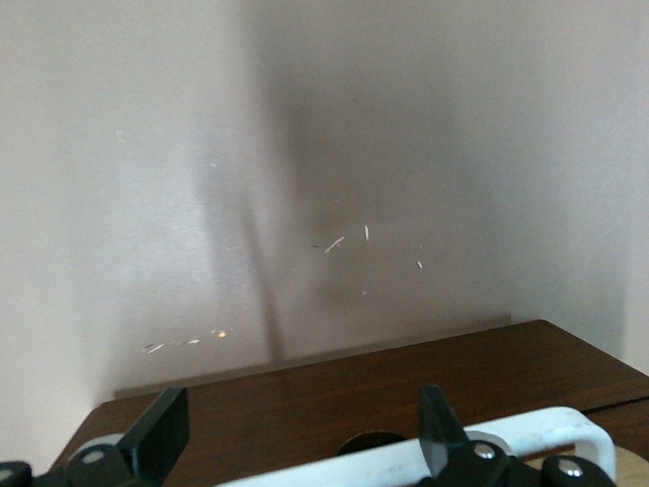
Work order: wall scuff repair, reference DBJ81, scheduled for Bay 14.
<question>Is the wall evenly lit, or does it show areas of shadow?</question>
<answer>It shows areas of shadow</answer>
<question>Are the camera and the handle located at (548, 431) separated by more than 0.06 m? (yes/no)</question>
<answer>yes</answer>
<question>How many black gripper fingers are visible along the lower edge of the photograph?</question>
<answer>Two</answer>
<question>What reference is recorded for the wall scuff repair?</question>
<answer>DBJ81</answer>
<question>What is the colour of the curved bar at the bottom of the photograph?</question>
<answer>White</answer>
